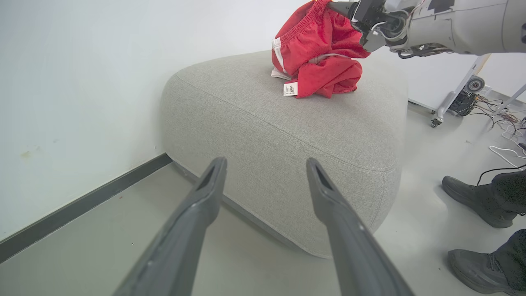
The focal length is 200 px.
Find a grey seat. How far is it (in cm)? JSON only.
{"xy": [287, 131], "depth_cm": 36.0}
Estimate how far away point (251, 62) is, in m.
0.519
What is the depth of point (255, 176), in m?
0.403
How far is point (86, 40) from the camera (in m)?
0.343
